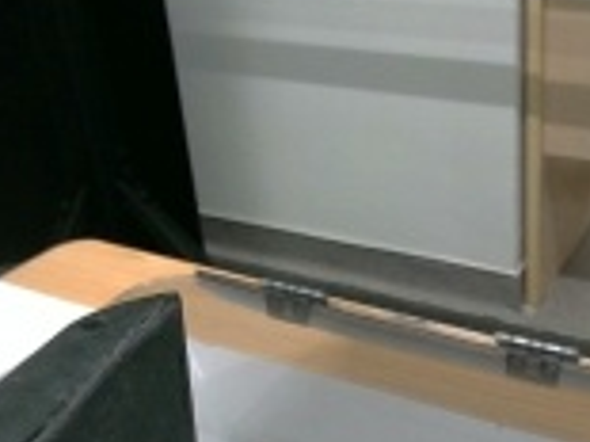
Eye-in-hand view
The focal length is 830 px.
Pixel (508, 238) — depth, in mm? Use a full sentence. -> The estimated depth of pixel (508, 238) from the camera is 1514 mm.
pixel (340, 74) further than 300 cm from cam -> No.
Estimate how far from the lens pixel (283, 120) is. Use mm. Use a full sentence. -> Pixel (283, 120) has a depth from the camera of 1678 mm.
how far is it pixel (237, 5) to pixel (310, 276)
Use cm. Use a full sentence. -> The actual distance between pixel (237, 5) and pixel (310, 276) is close to 55.8 cm.
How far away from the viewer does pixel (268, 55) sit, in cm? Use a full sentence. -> Relative to the camera, pixel (268, 55) sits at a depth of 162.7 cm.
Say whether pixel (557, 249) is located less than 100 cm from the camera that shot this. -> No.
